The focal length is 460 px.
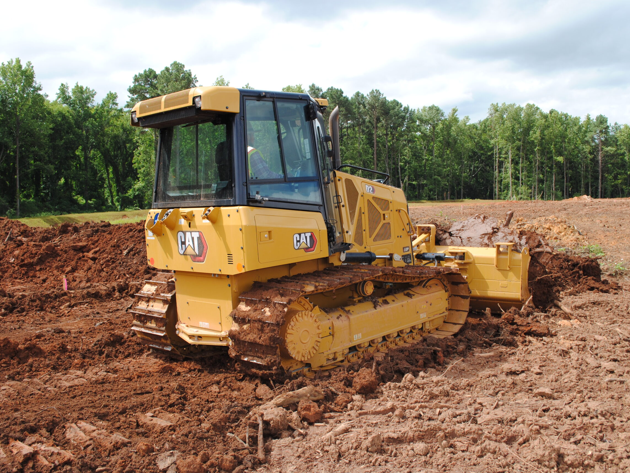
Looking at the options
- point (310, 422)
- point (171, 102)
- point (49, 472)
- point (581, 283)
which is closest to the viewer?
point (49, 472)

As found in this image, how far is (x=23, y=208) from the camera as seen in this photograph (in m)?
40.9

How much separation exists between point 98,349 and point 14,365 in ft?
3.04

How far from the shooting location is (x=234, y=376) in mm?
5094

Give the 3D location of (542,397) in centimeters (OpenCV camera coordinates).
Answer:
(231, 163, 462)

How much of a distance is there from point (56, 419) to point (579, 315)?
7.89 meters

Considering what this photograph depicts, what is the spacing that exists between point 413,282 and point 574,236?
408 inches

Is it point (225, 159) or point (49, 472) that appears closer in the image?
point (49, 472)

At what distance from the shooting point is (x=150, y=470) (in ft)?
10.8

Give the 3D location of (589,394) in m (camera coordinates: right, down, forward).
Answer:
(2.77, 1.59, 4.58)

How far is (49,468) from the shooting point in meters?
3.22

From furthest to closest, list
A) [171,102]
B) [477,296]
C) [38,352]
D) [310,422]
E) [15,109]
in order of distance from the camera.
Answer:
[15,109], [477,296], [38,352], [171,102], [310,422]

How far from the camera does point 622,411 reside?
415 centimetres

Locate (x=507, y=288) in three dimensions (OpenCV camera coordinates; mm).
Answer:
(3302, 895, 7822)

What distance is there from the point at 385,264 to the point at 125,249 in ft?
29.7

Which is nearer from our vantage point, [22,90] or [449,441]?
[449,441]

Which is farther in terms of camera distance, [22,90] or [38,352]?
[22,90]

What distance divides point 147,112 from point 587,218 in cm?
1888

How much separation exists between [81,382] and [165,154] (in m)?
2.67

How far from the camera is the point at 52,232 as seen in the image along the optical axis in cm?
1544

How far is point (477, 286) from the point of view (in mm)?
8048

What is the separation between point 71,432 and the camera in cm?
371

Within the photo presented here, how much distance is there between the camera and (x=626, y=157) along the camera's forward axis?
62711mm
